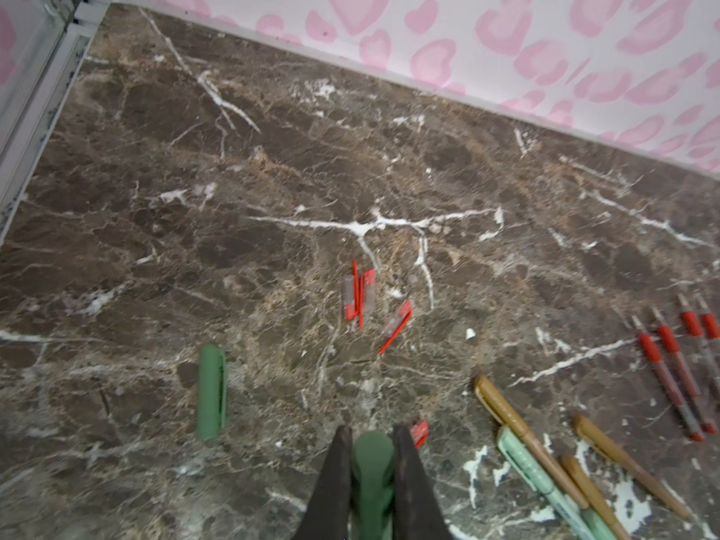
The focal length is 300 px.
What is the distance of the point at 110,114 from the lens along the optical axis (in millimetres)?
269

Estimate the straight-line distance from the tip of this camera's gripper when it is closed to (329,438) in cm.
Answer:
15.3

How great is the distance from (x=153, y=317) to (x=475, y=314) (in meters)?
0.276

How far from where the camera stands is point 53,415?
0.196 m

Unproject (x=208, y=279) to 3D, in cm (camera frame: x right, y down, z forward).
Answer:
(-12.0, 0.7, 24.5)

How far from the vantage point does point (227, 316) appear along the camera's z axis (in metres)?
0.240

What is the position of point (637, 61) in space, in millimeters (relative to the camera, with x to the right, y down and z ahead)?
(364, -255, 380)

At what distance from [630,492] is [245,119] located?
1.646 feet

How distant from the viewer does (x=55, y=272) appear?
22.2 centimetres

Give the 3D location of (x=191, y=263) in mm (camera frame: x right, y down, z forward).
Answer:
(-133, -5, 246)

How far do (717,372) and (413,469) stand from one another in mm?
518

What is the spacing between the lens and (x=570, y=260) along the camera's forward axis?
0.356m

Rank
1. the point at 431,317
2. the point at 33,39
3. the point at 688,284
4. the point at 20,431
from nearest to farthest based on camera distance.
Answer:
1. the point at 20,431
2. the point at 431,317
3. the point at 33,39
4. the point at 688,284

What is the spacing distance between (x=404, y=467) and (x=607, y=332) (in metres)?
0.378

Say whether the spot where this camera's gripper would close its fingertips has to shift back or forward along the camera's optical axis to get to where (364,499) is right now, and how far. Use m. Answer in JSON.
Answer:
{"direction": "back", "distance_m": 0.023}

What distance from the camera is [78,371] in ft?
0.678

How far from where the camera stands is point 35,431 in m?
0.192

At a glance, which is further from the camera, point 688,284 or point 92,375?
point 688,284

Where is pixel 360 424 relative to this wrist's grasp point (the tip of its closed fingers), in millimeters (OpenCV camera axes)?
(-3, 63, 144)

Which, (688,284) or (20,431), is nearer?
(20,431)

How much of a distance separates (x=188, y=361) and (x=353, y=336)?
123 millimetres

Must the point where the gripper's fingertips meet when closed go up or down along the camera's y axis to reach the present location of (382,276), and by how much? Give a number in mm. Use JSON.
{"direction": "up", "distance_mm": 44}

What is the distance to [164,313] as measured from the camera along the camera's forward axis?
0.755 ft

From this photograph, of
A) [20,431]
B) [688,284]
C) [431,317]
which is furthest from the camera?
[688,284]

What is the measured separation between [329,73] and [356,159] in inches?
4.43

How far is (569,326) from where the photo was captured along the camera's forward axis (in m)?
0.323

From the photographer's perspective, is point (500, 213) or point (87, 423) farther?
point (500, 213)
